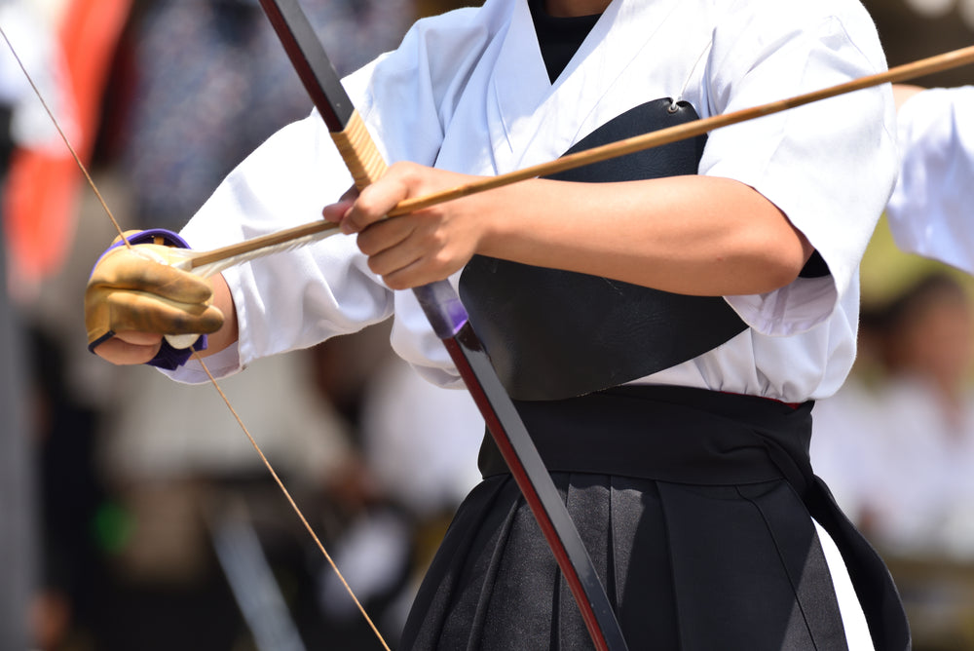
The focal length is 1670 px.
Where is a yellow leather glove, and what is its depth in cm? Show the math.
Position in the image: (146, 295)
Opposite edges: (86, 289), (219, 310)
Span in pixels = sqrt((219 - 86)^2 + (310 - 289)^2) = 135 px
Real span: about 9.2 cm
Distance = focal length * real span / span in pixels = 1670 * 9.2 / 135 = 113.8 cm
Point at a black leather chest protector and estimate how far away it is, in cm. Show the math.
Position in the image: (585, 306)
Opposite edges: (527, 400), (696, 116)
Span in pixels = sqrt((696 - 527)^2 + (400 - 116)^2) = 330 px
Real span: about 23.8 cm
Distance = focal length * real span / span in pixels = 1670 * 23.8 / 330 = 120.4 cm
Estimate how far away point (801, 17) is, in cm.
115.4
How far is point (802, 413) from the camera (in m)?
1.261
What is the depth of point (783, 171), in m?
1.097
